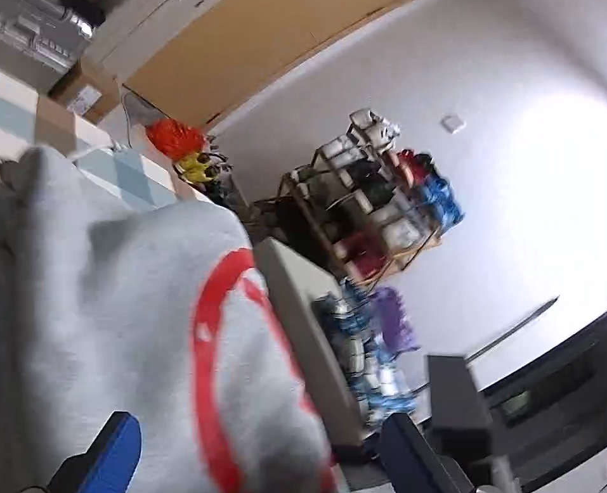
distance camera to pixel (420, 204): 1.5 metres
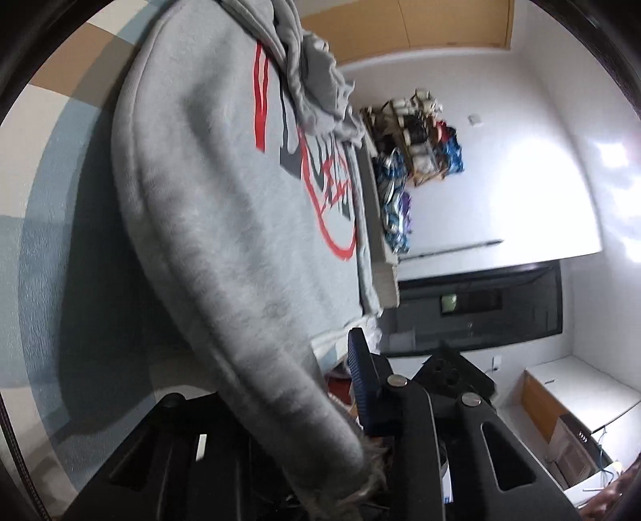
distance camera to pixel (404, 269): 1.5 metres
